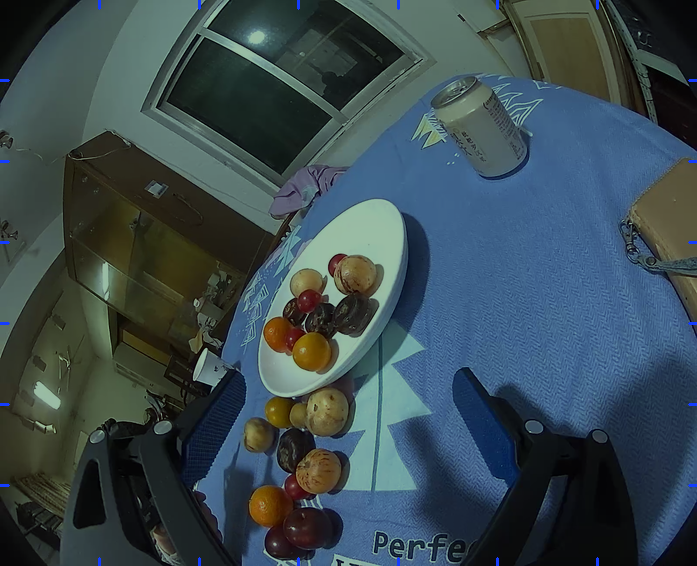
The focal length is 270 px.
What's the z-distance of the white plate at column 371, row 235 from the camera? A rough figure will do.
About 0.33 meters.
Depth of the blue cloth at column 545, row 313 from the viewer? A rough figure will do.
About 0.13 meters.
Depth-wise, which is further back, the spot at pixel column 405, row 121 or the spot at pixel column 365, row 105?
The spot at pixel column 365, row 105.
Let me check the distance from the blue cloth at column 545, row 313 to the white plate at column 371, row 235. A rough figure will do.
About 0.23 meters.
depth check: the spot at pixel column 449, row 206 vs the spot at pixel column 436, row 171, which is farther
The spot at pixel column 436, row 171.
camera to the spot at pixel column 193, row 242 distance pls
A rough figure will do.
About 1.16 meters.
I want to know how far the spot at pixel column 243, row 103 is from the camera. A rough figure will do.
About 1.15 meters.
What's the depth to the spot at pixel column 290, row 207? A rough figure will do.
About 1.20 meters.
